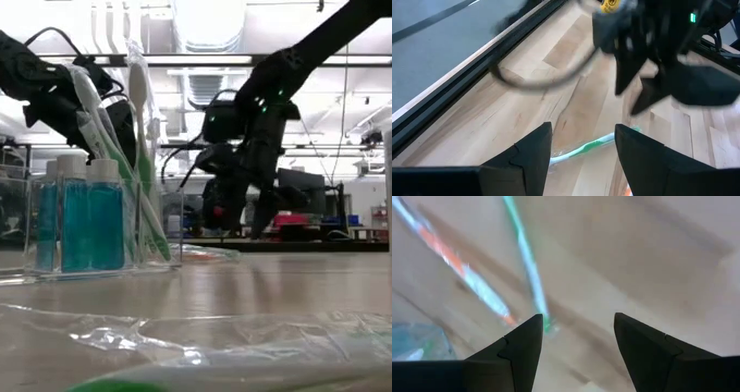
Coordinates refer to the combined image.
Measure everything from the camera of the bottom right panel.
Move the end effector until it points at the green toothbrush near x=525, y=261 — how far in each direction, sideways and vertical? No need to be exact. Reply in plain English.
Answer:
Needs 43 millimetres to the left and 29 millimetres up to point at the green toothbrush near x=525, y=261.
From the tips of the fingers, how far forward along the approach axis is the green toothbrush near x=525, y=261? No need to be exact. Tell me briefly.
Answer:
About 49 millimetres.
